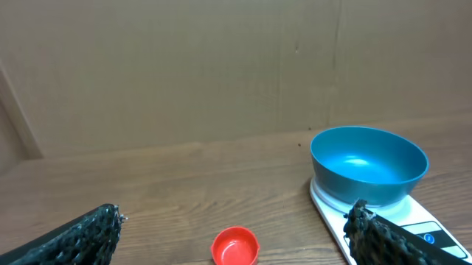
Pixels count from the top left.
With respect to the fingers, the white scale at (405, 213) is located on the right.
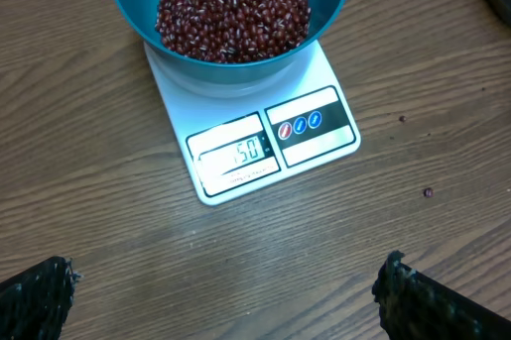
With respect to the fingers, the scale at (262, 130) is located on the right.
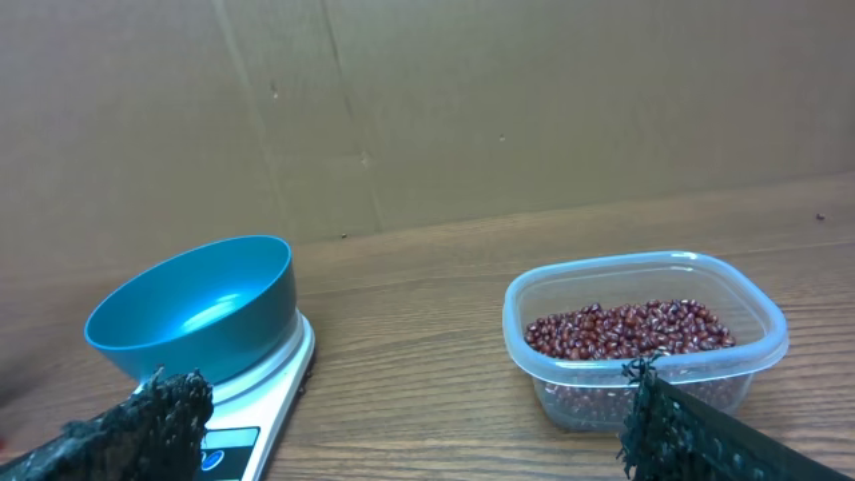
With respect to the fingers, the scale at (257, 396) is located on the left.
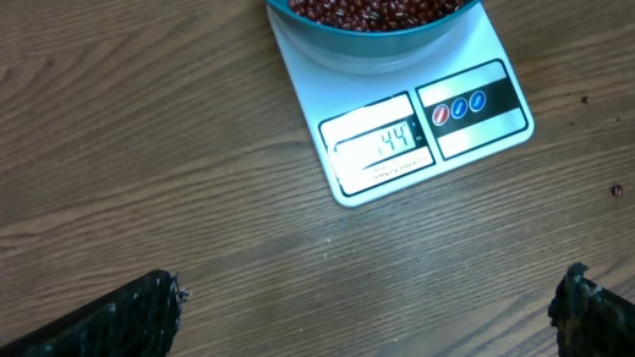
With respect to the fingers, the small white digital kitchen scale at (417, 111) is located on the right.
